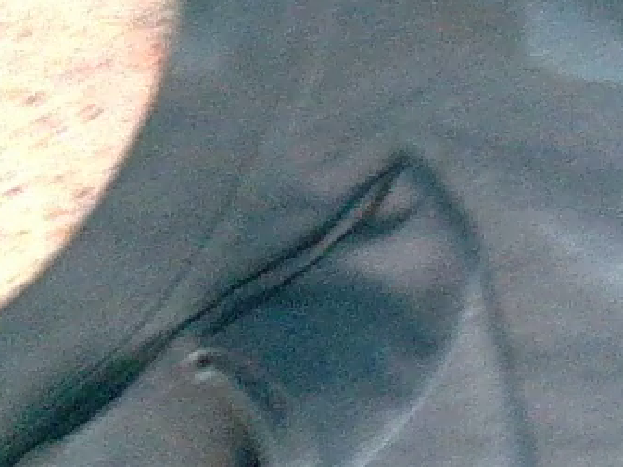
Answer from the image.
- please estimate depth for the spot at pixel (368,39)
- ~17.7 cm
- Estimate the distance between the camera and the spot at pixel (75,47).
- ~16.5 cm
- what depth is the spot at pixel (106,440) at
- ~18.0 cm
